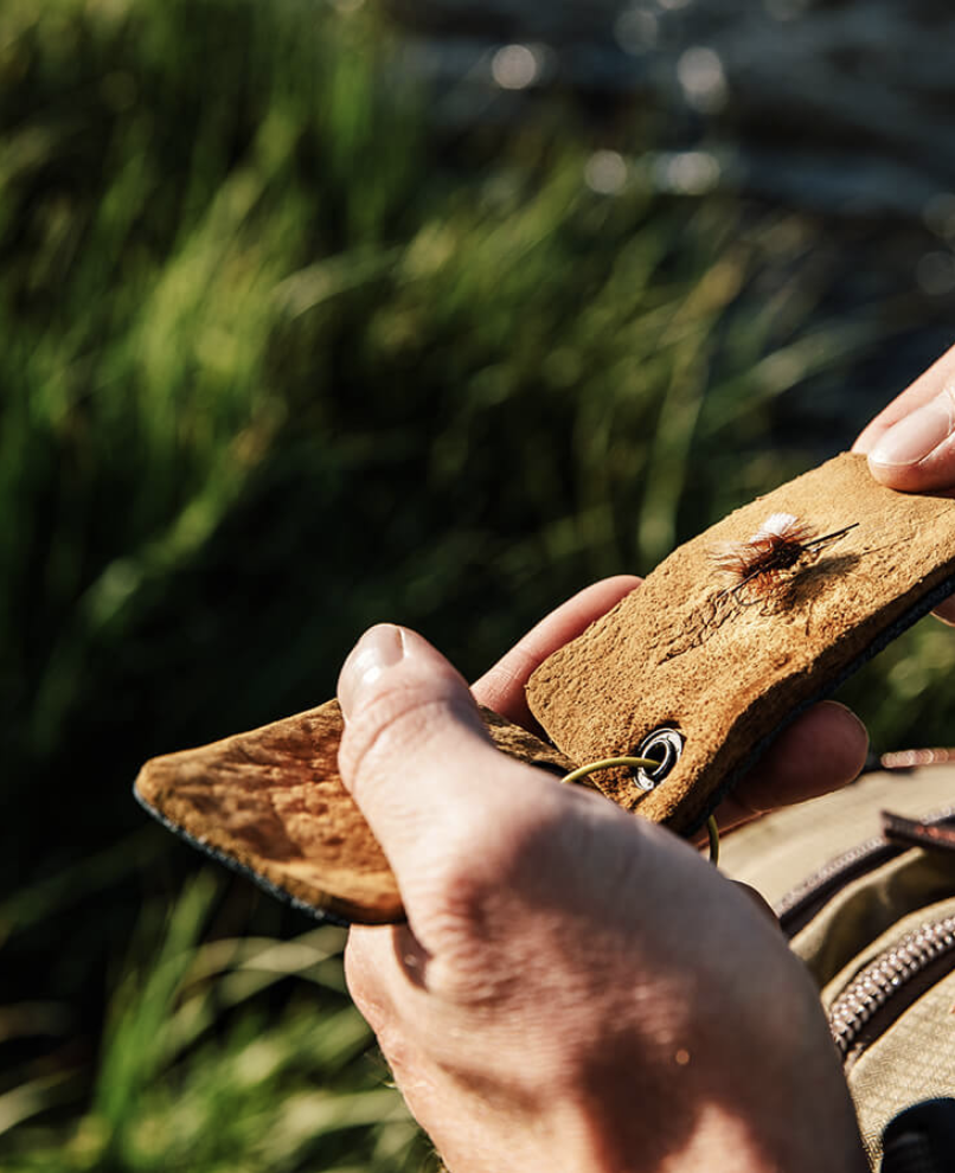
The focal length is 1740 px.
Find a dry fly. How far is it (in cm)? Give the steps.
Position in the image: (769, 555)
Edge pixels: (716, 596), (857, 521)
Apparent size = √((857 − 716)² + (596 − 521)²) = 160 px
True size ≈ 3.1 cm
Distance from the camera = focal length × true size / apparent size = 1740 × 3.1 / 160 = 33.7 cm
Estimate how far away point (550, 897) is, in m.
0.267
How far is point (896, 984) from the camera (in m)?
0.323
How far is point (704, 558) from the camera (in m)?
0.348
